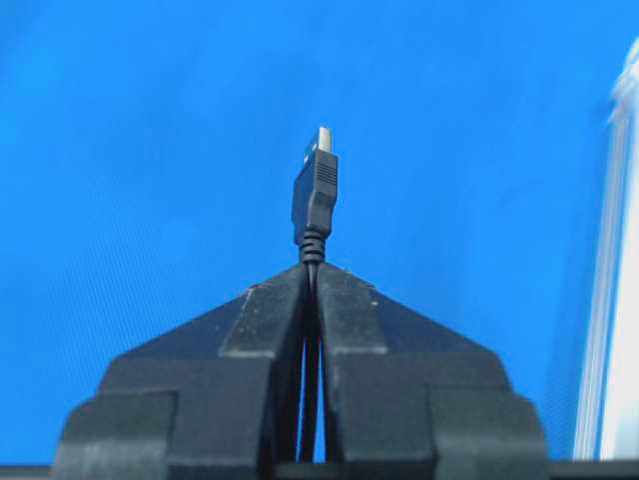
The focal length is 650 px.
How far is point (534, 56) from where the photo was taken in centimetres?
31.2

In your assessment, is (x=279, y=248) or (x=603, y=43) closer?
(x=279, y=248)

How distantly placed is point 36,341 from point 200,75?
13.2 centimetres

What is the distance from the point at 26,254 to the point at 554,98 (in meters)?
0.239

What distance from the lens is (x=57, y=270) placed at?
240 mm

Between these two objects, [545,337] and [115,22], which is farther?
[115,22]

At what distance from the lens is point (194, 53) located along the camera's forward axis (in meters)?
0.292

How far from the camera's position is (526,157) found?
285 millimetres

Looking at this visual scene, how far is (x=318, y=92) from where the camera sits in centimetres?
29.1

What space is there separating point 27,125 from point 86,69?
3.7 centimetres

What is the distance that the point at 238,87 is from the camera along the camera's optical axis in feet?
0.933

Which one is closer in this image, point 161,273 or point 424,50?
point 161,273

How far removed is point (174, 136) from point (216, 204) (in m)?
0.038

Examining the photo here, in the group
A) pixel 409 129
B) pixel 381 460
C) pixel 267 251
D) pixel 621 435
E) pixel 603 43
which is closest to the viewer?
pixel 381 460

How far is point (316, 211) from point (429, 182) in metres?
0.122

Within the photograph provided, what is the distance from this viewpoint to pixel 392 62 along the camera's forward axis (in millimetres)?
303

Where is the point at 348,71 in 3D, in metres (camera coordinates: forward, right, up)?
(0.298, 0.015, 0.082)

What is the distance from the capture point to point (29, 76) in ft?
0.911

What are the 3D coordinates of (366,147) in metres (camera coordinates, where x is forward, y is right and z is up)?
(0.278, 0.022, 0.044)

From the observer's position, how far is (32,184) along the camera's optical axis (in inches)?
9.96

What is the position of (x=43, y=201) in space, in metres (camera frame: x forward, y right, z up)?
(0.250, -0.105, 0.018)

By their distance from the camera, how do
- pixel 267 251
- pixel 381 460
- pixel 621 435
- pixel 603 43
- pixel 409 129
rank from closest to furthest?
pixel 381 460, pixel 621 435, pixel 267 251, pixel 409 129, pixel 603 43

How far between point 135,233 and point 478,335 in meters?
0.134
